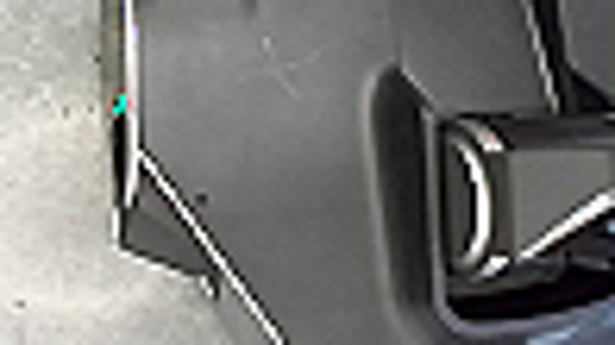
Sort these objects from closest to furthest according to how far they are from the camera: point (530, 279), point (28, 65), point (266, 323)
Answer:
point (266, 323)
point (530, 279)
point (28, 65)

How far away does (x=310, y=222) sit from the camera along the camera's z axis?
45.8cm

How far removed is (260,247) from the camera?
0.445 meters

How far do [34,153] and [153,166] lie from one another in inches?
14.06

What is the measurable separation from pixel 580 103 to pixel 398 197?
24.1 cm

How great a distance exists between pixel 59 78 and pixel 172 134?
13.90 inches

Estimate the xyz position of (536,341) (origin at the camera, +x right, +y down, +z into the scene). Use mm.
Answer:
(204, 151, 508)

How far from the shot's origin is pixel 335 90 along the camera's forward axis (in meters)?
0.478

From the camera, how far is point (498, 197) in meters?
0.400

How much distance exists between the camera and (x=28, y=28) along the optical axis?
70.2cm

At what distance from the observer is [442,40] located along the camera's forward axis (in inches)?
21.80

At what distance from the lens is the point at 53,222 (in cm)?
72.8

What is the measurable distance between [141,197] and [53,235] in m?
0.343

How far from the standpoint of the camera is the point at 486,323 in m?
0.470

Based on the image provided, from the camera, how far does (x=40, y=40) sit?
2.321 feet

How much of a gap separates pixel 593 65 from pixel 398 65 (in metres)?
0.234

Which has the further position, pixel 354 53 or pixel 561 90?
pixel 561 90

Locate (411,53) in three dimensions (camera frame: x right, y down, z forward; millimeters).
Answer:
(101, -116, 539)

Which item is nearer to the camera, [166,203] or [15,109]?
[166,203]

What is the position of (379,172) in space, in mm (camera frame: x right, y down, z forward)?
(61, 0, 474)

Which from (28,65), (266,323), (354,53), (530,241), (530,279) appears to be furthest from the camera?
(28,65)

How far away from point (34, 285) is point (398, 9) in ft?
1.786
